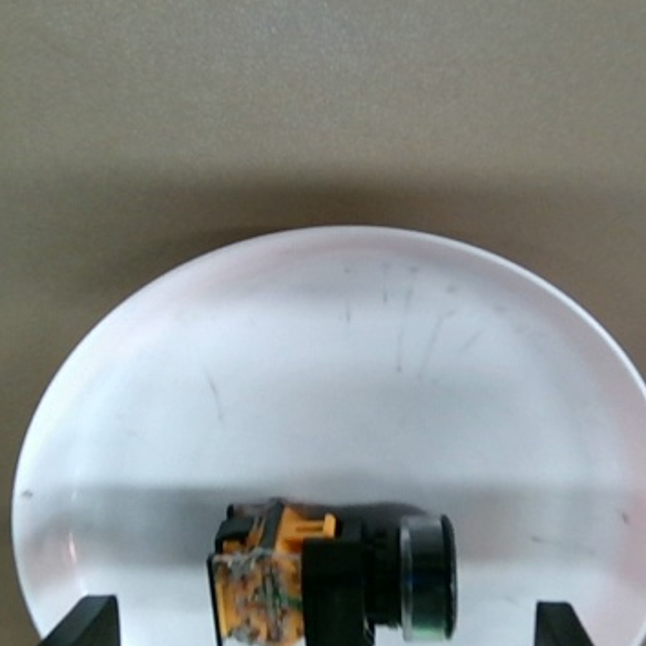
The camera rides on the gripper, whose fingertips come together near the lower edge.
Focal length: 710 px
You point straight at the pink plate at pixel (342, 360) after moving 0.000 m to the right and 0.056 m up.
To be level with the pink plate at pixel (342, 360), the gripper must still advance 0.041 m.
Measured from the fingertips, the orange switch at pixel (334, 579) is 0.025 m away.
